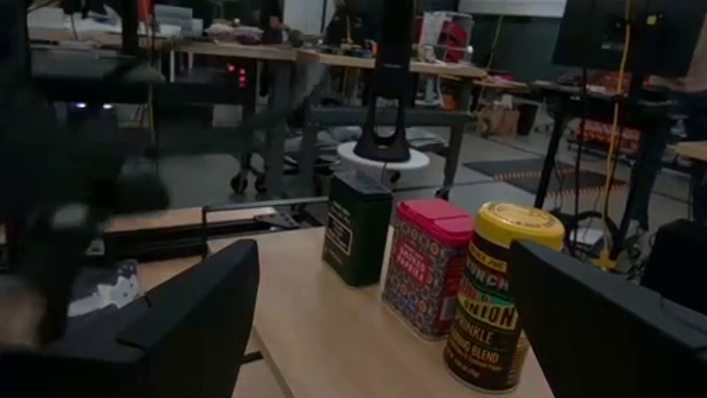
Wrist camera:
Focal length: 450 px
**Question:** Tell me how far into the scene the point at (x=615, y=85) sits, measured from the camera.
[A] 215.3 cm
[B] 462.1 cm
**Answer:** A

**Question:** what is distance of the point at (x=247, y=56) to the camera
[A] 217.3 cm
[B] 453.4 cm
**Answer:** A

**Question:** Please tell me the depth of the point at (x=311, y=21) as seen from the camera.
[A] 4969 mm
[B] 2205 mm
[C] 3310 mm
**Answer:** A

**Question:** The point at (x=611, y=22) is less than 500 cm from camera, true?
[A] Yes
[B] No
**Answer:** A

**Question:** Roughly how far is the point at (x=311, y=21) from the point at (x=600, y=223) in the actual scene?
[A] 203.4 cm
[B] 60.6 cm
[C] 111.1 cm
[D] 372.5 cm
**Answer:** D

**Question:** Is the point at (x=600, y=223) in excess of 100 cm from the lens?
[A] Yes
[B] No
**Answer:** A

